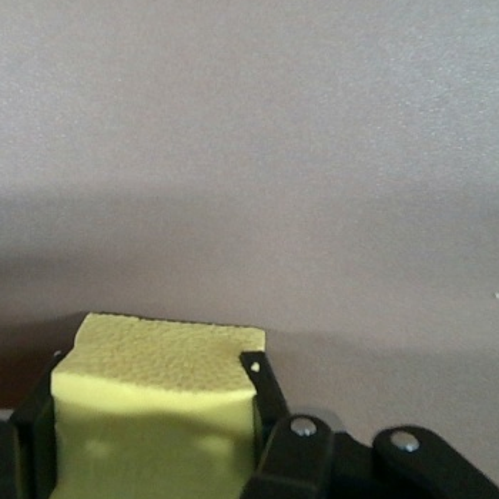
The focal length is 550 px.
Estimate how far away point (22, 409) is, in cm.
12.6
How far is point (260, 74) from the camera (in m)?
0.185
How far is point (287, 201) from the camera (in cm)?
18.6
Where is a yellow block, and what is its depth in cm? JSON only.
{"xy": [154, 397], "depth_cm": 12.7}
